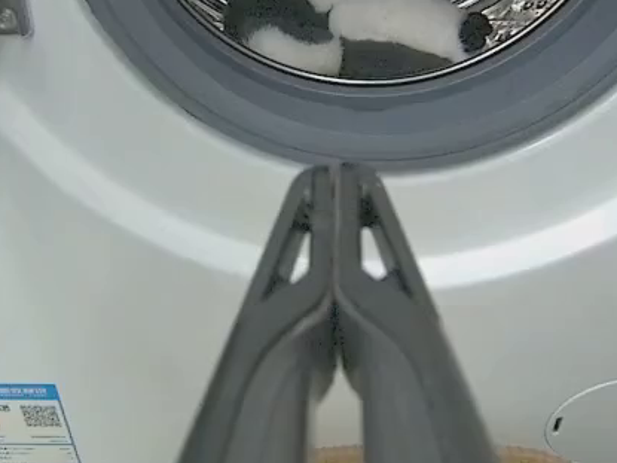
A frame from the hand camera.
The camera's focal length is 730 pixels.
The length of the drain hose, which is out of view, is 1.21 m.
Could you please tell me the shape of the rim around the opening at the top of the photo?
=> The rim is round, though only its lower part is in view.
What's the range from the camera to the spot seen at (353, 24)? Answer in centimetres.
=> 54.3 cm
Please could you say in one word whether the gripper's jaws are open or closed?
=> Closed
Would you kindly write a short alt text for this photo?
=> A gripper in front of a white front-loading washing machine with black and white items in its drum.
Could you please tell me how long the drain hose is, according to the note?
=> The drain hose is 1.21 m long.
